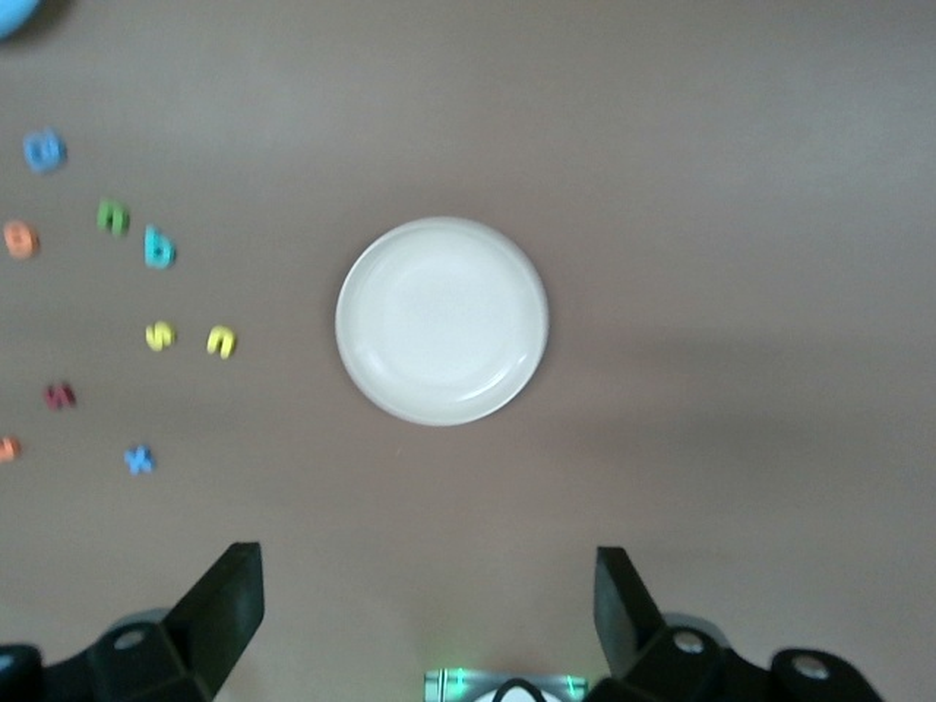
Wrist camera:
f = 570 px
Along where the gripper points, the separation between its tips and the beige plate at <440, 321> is 0.40 m.
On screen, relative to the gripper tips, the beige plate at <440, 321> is higher.
